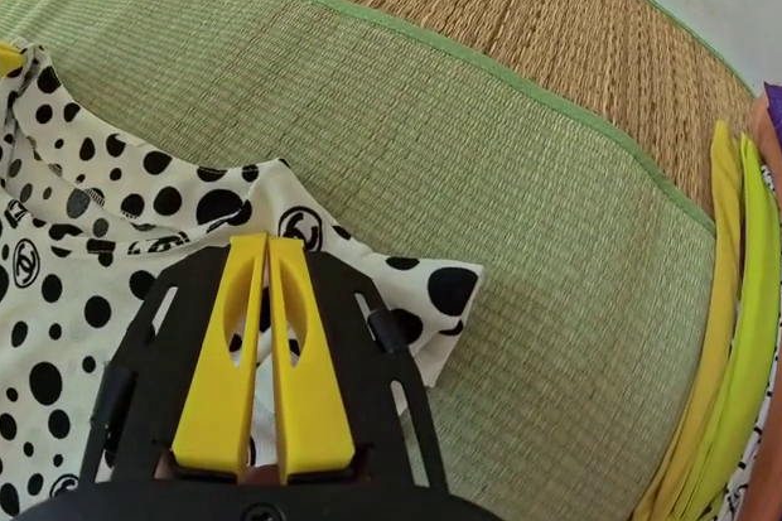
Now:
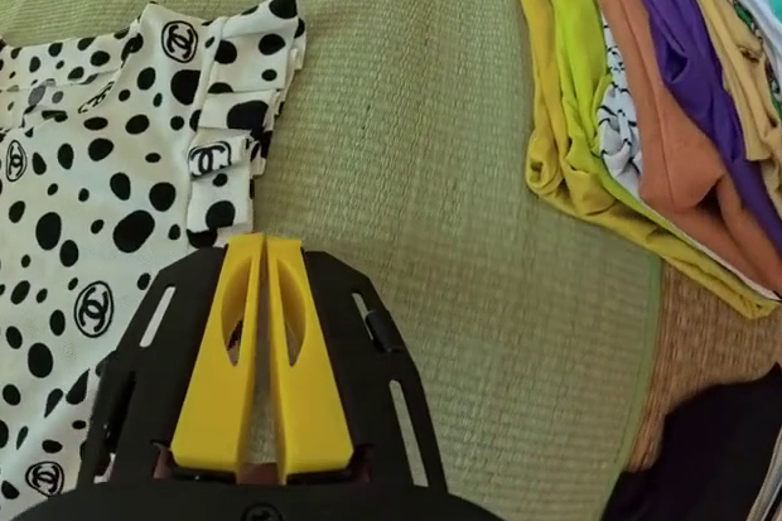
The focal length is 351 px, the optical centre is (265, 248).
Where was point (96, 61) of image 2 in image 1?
[162, 204]
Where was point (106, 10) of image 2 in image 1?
[197, 111]
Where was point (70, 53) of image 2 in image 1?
[132, 165]
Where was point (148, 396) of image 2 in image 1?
on the gripper
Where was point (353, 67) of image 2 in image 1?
[497, 413]
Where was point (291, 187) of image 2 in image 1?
out of view
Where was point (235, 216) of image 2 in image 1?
out of view
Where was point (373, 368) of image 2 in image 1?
on the gripper
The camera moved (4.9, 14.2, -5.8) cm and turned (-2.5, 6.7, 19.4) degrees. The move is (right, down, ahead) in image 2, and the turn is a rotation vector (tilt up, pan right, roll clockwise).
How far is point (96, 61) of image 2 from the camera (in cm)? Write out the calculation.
Same point in image 1: (162, 204)
Lens distortion: too large to triangulate
Depth by eye ≈ 24.0 cm
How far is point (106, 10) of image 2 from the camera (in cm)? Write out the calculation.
Same point in image 1: (197, 111)
Lens distortion: too large to triangulate
Depth by eye ≈ 25.8 cm
